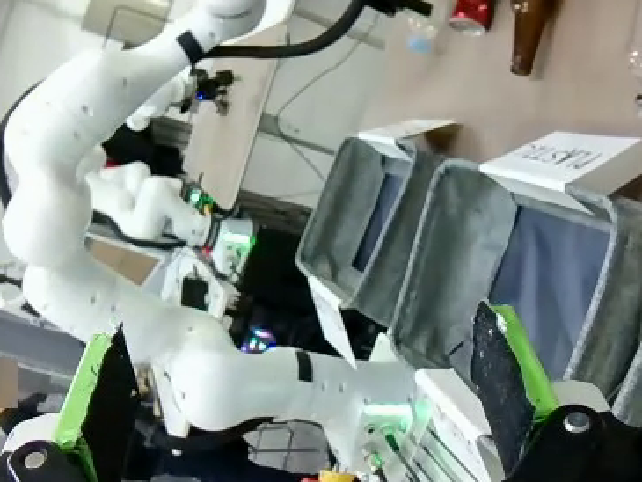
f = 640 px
From the lens, the point at column 222, row 349 is about 942 millimeters away.
From the viewpoint of this photo, the point at column 474, row 250 is 710 millimeters away.
In this image, the depth of the point at column 285, row 296 is roughly 2202 millimeters.
Seen from the camera, the point at column 32, row 37 lies at a depth of 4928 millimeters.
The range from the camera to the point at column 14, row 13 is 4818 millimeters.
The camera sees the point at column 540, row 356 at a depth of 603 millimeters.
